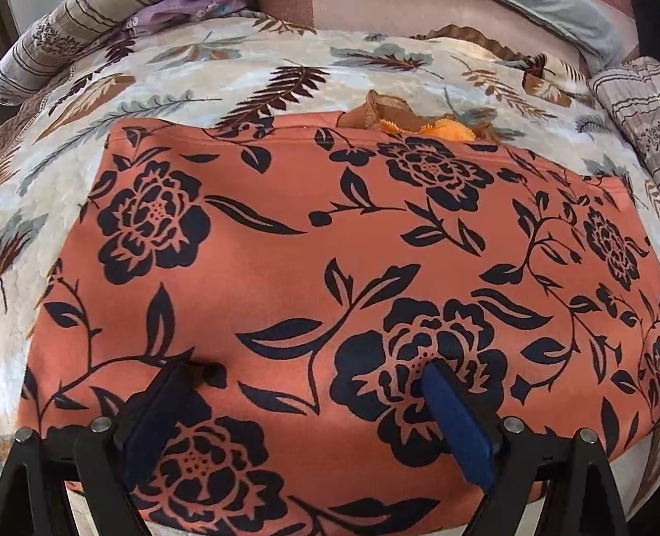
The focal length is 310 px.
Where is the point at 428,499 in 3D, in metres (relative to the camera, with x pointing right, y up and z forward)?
(0.039, -0.085, 0.085)

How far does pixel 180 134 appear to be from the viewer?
17.1cm

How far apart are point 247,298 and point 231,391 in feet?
0.122

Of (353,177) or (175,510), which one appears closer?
(175,510)

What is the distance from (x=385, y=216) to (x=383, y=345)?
0.068 metres

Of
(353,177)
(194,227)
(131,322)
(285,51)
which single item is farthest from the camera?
(285,51)

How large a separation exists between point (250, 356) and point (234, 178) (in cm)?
9.6

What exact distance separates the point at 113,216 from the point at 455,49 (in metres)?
0.567

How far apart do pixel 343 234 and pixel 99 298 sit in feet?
0.395

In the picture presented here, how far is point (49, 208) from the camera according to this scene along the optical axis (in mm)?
172

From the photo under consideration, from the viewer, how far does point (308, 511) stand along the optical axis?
0.265 feet

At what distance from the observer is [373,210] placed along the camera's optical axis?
0.504 ft

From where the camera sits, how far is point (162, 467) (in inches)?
3.25

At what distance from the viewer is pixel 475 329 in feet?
0.387

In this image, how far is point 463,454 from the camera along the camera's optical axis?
0.237 feet

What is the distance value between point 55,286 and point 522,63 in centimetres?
71.1

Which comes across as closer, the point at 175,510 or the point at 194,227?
the point at 175,510

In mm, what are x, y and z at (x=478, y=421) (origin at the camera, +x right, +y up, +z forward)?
(44, -43, 72)

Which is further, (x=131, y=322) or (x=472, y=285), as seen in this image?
(x=472, y=285)

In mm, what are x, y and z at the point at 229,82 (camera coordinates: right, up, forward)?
(-108, 211, 282)

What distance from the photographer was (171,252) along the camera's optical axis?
4.91 inches

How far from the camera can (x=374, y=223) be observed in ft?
0.486

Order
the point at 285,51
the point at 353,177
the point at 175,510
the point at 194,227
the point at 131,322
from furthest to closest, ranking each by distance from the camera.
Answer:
the point at 285,51, the point at 353,177, the point at 194,227, the point at 131,322, the point at 175,510
